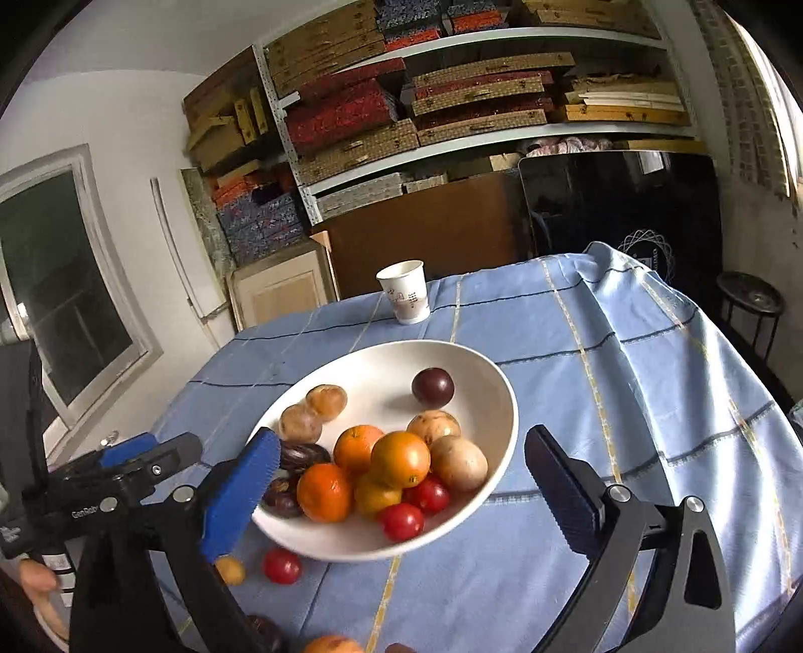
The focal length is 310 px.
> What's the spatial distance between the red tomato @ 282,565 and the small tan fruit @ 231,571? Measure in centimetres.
Around 5.6 centimetres, point to point.
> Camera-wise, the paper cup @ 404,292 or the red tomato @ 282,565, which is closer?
The red tomato is in front.
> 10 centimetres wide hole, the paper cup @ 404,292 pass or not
Yes.
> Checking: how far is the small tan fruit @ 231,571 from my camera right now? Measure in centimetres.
Somewhere near 16.5 centimetres.
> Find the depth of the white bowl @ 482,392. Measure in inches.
Roughly 10.9 inches.
